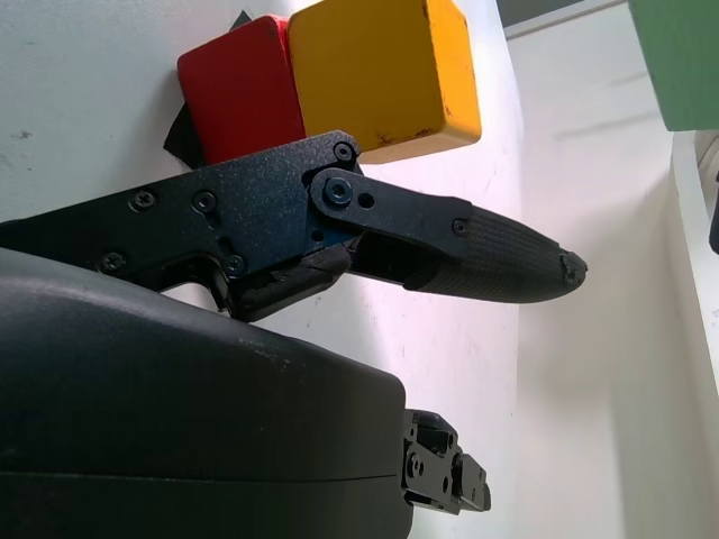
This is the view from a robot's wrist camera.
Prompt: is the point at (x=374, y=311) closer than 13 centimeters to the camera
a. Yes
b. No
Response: b.

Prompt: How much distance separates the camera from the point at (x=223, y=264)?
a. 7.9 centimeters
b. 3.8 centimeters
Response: a.

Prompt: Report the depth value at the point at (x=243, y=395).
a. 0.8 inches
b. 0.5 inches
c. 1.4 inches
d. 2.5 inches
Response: d.

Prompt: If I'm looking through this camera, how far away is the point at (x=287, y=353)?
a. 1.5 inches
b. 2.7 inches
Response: b.

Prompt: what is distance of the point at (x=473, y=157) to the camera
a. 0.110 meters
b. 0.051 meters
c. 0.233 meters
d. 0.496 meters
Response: d.

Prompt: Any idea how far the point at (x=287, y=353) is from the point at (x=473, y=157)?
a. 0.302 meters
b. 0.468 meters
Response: b.

